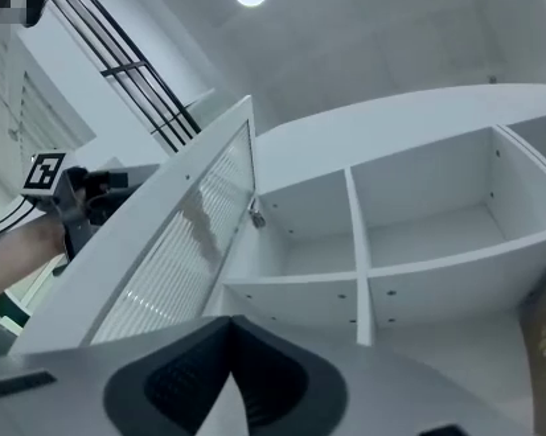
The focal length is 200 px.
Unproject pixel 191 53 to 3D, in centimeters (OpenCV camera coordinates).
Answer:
(-130.0, -293.6, 271.7)

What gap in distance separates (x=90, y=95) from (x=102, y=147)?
492 millimetres

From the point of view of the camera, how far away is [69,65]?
0.840m

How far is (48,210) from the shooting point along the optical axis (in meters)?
0.151

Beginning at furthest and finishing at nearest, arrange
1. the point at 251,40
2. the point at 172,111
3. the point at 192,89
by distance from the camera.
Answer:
the point at 251,40 > the point at 192,89 > the point at 172,111

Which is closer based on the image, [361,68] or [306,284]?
[306,284]

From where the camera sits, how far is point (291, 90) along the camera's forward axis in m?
3.921

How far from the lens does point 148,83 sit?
1.764 m

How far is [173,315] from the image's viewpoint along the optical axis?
0.949 ft

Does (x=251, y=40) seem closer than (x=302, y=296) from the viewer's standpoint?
No

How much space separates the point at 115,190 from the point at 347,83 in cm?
473.1

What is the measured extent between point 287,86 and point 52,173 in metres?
4.673

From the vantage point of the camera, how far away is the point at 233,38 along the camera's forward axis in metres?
3.008

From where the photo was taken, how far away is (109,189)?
17.6 centimetres

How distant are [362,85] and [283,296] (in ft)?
15.381

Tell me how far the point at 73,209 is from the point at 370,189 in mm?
618

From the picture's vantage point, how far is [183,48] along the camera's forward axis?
2.615m

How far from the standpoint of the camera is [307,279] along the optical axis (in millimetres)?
331

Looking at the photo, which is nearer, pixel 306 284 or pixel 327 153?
pixel 306 284

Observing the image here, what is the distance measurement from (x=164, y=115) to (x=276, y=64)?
9.382ft

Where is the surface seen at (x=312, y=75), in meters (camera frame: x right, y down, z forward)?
(0.918, -2.885, 3.656)

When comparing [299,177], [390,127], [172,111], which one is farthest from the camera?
[172,111]

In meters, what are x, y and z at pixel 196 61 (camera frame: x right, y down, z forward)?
(-1.237, -2.826, 2.833)
